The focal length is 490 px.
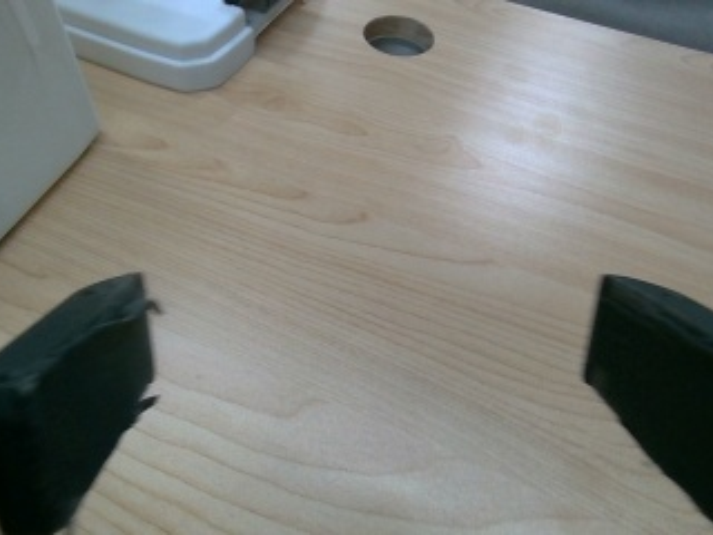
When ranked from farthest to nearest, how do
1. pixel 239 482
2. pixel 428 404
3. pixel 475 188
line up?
pixel 475 188
pixel 428 404
pixel 239 482

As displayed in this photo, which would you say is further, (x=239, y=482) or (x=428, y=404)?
(x=428, y=404)

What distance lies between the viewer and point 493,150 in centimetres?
27.9

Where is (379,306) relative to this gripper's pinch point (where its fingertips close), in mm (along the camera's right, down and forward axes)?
(8, 11, 103)

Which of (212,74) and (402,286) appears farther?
(212,74)

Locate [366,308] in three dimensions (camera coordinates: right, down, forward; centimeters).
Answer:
(0.4, 1.8, 21.5)

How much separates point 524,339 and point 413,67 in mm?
193

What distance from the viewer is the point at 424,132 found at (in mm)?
283

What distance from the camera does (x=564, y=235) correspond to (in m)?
0.250

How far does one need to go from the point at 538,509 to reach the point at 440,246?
0.117m

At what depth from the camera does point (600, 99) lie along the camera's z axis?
0.316 m

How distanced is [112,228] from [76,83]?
0.231 feet

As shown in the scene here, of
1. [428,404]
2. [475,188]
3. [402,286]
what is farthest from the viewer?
[475,188]

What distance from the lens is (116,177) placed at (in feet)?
0.793

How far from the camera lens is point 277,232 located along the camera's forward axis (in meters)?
0.232

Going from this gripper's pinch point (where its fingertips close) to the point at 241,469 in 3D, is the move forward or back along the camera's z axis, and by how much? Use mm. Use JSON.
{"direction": "forward", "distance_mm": 60}

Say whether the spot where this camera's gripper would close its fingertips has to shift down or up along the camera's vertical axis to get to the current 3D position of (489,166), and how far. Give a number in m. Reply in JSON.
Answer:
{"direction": "up", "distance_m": 0.063}

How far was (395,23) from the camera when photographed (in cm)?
34.6

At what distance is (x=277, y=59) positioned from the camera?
30.8cm

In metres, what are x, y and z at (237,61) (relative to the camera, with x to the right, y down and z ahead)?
(-0.073, -0.126, 0.291)

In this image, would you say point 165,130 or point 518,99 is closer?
point 165,130

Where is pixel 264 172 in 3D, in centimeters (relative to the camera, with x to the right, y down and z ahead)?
(-4.9, -5.0, 25.3)

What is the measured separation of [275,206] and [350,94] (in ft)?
0.325

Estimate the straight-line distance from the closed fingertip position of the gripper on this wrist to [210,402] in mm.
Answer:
104

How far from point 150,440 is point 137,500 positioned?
20 millimetres

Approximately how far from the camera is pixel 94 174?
0.241 meters

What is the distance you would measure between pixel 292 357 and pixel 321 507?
0.187 feet
